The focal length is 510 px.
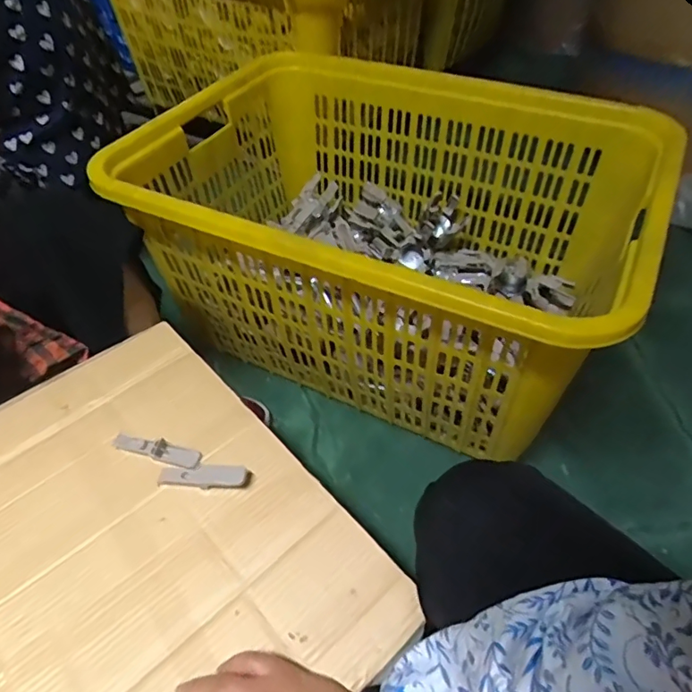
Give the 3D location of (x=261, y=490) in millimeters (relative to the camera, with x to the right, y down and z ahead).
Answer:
(-89, 152, 529)

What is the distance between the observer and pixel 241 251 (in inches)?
29.30

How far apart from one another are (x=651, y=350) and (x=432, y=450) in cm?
51.8

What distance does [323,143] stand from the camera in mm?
1200

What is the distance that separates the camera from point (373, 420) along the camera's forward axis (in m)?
0.92

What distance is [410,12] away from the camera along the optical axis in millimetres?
1450

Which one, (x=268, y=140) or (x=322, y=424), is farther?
(x=268, y=140)

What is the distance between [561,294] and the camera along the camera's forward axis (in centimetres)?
103.7

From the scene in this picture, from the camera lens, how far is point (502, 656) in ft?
0.99

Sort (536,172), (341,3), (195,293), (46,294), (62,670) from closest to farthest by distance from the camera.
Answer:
(62,670)
(46,294)
(195,293)
(536,172)
(341,3)

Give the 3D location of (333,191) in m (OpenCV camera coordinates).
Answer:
(-0.030, -0.380, 1.251)

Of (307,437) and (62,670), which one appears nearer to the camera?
(62,670)

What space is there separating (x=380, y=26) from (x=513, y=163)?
59.2 centimetres

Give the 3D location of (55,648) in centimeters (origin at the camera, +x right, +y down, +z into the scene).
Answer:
(-25.2, 26.3, 43.6)

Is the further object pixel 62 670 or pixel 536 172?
pixel 536 172

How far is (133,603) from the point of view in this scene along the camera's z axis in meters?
0.46

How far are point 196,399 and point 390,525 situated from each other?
14.49 inches

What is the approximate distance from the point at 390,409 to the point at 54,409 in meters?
0.52

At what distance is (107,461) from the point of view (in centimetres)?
55.6

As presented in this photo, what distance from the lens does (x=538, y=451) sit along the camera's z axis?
0.84 meters

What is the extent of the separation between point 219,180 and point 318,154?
0.917 feet

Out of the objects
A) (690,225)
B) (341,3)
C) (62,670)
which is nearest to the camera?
(62,670)

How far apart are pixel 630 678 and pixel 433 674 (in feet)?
0.45
